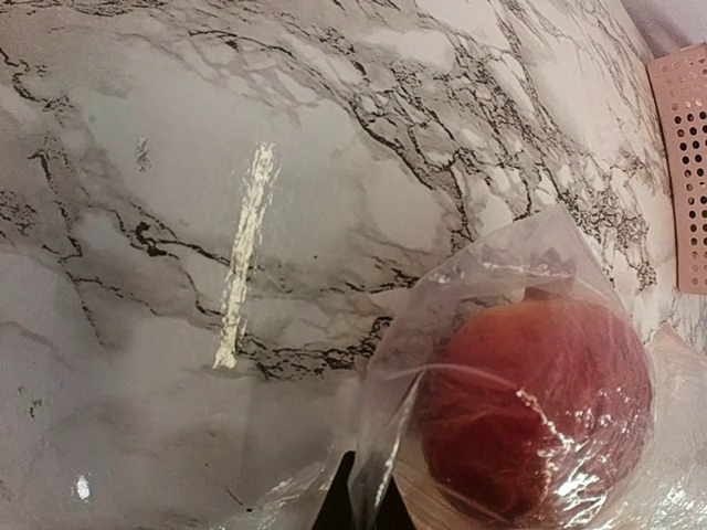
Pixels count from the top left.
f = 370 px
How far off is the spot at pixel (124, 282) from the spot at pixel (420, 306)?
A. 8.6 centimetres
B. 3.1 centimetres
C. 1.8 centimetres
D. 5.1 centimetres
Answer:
A.
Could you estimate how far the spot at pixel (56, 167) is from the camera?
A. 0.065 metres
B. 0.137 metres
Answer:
A.
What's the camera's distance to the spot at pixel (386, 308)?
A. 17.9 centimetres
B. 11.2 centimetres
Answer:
B.
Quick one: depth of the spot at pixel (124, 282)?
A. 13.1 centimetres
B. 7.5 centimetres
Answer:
B.
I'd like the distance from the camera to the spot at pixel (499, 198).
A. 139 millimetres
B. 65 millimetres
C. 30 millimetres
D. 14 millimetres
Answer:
A.
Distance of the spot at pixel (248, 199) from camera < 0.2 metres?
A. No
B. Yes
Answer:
B.
